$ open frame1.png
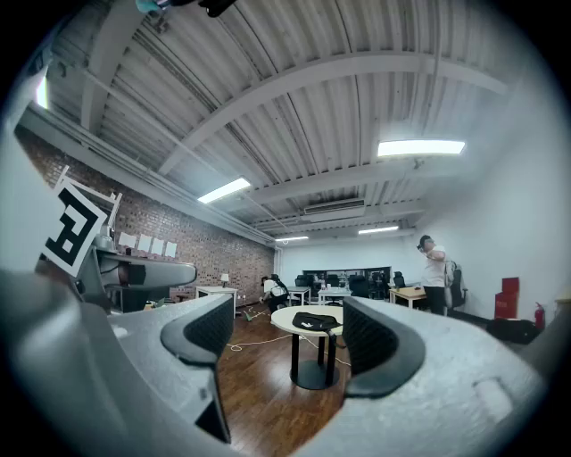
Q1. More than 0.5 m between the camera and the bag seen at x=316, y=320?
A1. yes

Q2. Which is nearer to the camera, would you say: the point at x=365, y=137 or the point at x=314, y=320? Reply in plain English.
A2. The point at x=314, y=320 is closer to the camera.

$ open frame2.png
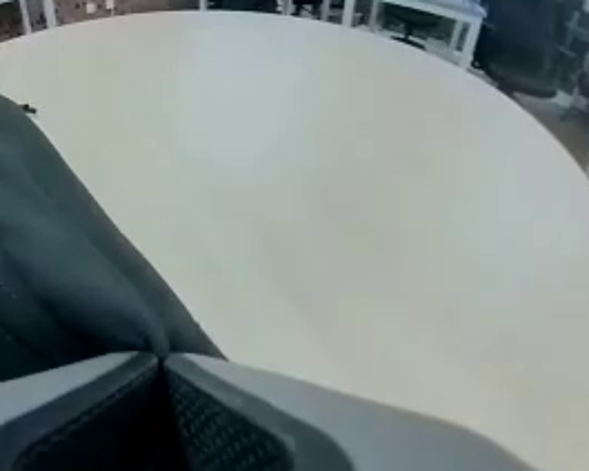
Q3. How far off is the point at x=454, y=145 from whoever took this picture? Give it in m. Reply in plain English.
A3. Roughly 0.3 m.

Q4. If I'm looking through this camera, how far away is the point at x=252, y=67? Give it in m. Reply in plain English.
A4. Depth: 0.4 m.

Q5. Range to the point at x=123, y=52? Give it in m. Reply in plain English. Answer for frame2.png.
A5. Its depth is about 0.4 m.

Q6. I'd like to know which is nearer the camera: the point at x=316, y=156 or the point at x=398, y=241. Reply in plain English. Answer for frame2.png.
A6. The point at x=398, y=241 is nearer.

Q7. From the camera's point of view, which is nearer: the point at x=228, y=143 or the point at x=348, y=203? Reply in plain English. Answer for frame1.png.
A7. The point at x=228, y=143 is closer to the camera.

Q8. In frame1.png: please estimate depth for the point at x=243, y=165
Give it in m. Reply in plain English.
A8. I'd say 2.2 m.

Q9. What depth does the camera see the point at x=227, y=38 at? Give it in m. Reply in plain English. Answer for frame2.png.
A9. About 0.5 m from the camera.

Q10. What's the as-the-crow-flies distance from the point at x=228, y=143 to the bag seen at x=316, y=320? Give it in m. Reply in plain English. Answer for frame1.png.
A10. Somewhere around 2.4 m.

